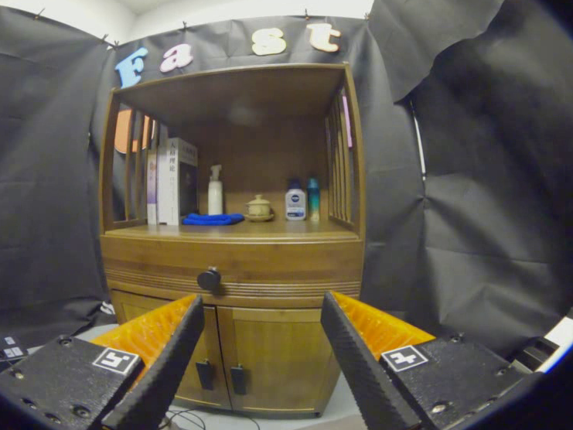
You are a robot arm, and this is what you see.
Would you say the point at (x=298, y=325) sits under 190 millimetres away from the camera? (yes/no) No.
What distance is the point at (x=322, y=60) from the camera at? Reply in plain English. 1025 millimetres.
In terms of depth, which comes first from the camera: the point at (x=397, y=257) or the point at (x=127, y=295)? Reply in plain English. The point at (x=127, y=295) is the nearer one.
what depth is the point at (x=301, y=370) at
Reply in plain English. About 454 millimetres from the camera.
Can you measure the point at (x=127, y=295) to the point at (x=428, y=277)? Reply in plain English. 998 millimetres or so.
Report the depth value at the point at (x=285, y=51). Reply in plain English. About 1025 millimetres from the camera.
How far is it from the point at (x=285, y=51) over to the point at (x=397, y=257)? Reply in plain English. Close to 1270 millimetres.
